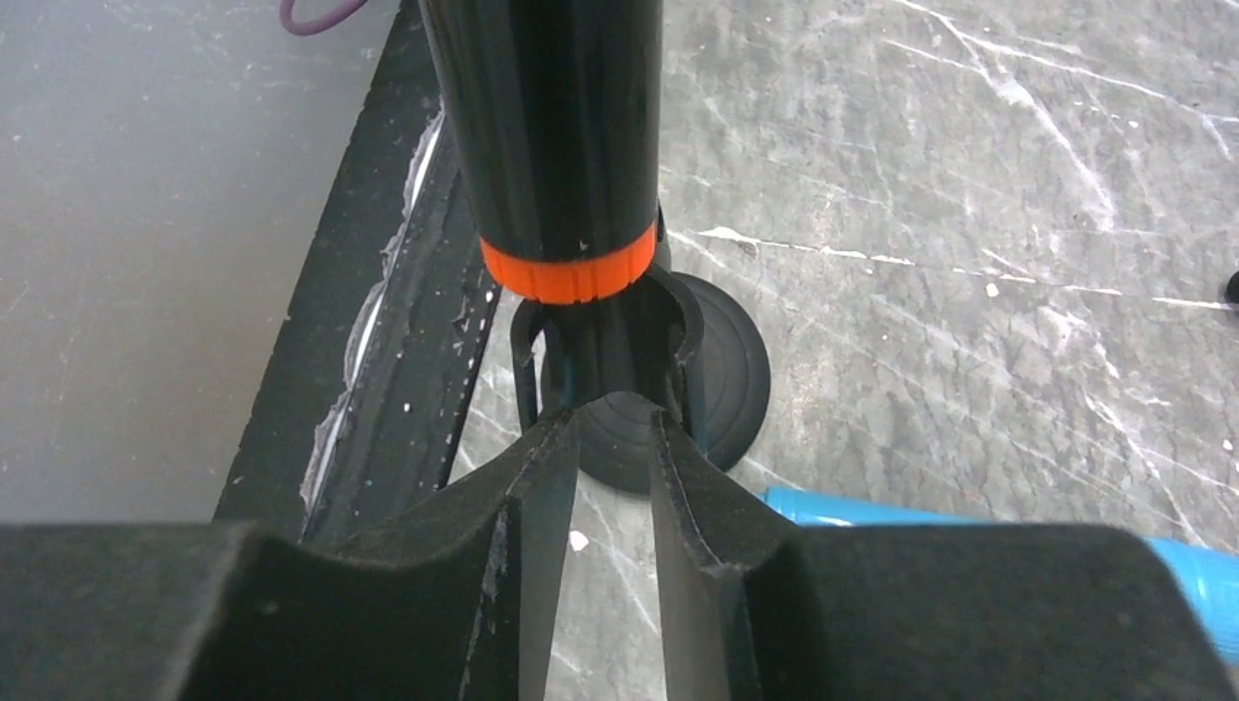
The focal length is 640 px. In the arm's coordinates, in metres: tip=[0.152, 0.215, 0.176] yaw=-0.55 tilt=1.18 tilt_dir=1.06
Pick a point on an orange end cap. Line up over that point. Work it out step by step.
Orange end cap: at (579, 281)
Going straight down, the gripper lands at: (657, 491)
Gap right in the image ≈ 0.002 m
Gap up in the image ≈ 0.015 m
Image right, in the arm's axes = (cos(yaw), sin(yaw)) = (cos(-0.55), sin(-0.55)) = (0.853, -0.523)
Image up, in the arm's axes = (-sin(yaw), cos(yaw)) = (0.523, 0.853)
Move = gap right × image right + gap up × image up = 0.002 × (0.853, -0.523) + 0.015 × (0.523, 0.853) = (0.010, 0.012) m
Target = tip + move = (0.152, 0.215) + (0.010, 0.012) = (0.162, 0.227) m
Distance to move = √(0.010² + 0.012²) = 0.016 m
Lined up before moving (within 0.02 m)? 0.016 < 0.02, so yes
